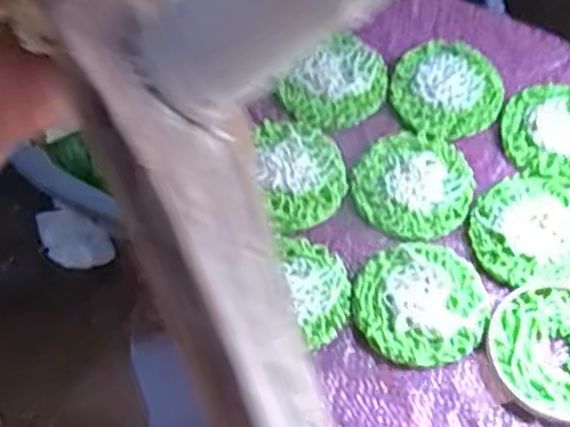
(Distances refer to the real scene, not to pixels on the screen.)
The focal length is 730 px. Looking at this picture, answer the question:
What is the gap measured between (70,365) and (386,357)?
0.307 metres

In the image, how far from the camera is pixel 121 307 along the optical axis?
63.8cm

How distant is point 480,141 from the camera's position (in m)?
0.503

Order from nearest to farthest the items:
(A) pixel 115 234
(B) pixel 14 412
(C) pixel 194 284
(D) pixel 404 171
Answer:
1. (C) pixel 194 284
2. (D) pixel 404 171
3. (B) pixel 14 412
4. (A) pixel 115 234

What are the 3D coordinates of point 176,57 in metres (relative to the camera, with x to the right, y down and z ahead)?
(-0.027, -0.039, 0.181)

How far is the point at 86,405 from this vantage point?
600 millimetres

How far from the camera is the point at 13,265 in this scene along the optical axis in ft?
2.166

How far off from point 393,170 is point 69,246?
1.044 feet

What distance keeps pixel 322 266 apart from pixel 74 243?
11.54 inches

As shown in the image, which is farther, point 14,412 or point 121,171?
point 14,412

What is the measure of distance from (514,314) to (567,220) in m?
0.079

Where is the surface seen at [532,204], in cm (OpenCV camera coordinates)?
(16.3, -0.6, 47.2)

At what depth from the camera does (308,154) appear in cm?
48.6

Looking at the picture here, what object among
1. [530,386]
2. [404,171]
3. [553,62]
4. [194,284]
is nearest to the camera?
[194,284]

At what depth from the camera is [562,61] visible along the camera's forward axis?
535mm

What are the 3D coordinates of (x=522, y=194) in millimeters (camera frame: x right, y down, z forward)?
(157, -13, 476)

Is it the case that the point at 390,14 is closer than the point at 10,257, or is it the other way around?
the point at 390,14

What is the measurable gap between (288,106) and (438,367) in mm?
207

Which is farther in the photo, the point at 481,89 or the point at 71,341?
the point at 71,341

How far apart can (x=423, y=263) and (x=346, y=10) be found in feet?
0.950

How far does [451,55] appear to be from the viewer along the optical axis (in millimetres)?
530

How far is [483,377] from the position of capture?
0.417m

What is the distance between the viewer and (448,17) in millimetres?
552
